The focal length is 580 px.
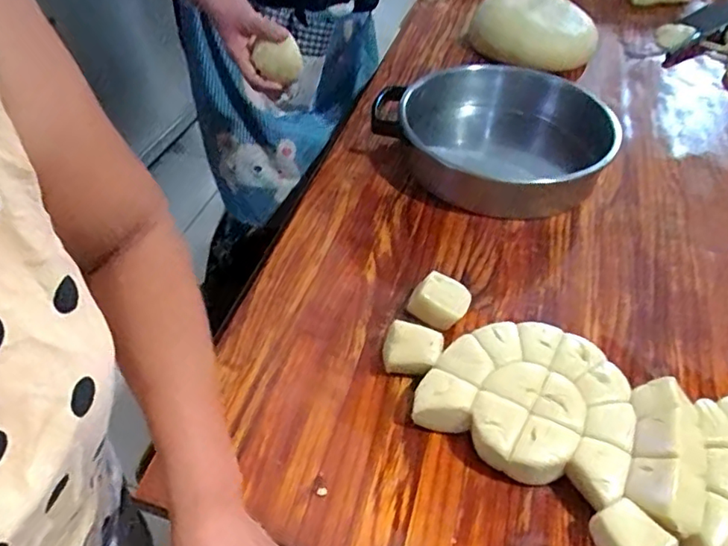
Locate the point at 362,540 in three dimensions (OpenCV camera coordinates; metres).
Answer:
(-0.002, 0.240, 0.522)

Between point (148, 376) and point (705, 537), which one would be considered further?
point (705, 537)

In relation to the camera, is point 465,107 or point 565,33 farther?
point 565,33

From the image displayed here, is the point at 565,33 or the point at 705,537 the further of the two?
the point at 565,33

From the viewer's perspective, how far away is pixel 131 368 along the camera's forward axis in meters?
0.379

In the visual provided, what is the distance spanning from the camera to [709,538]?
49.5cm

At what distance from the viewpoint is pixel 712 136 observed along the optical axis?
3.396 ft

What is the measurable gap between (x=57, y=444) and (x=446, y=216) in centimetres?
62.8

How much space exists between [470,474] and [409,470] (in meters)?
0.059

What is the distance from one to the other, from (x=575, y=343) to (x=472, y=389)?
13.3 centimetres

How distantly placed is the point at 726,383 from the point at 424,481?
0.363m

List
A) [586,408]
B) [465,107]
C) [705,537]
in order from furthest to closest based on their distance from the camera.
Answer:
1. [465,107]
2. [586,408]
3. [705,537]

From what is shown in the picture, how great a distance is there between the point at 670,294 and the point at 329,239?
455 millimetres

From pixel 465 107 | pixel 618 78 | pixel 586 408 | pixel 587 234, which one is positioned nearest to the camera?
pixel 586 408

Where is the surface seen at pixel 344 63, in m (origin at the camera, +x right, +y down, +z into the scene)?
(-0.036, -0.385, 1.071)

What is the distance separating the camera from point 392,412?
24.06 inches

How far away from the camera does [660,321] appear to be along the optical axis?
27.93 inches

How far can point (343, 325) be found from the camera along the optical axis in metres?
0.681

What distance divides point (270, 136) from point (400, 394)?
561 mm

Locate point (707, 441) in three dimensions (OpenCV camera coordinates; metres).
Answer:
(0.326, 0.160, 0.551)

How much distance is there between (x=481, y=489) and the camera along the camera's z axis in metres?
0.551

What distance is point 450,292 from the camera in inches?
26.79

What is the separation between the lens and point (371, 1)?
1.059 m
